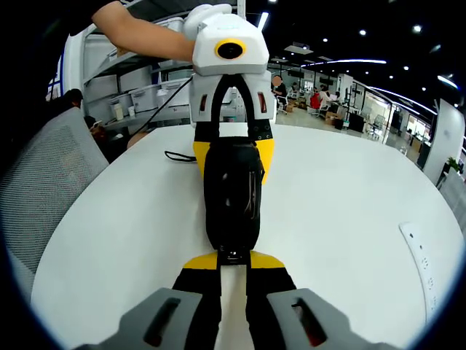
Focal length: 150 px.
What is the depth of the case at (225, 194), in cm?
10.8
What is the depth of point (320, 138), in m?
0.40
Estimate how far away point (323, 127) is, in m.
3.18
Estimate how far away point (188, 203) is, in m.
0.19
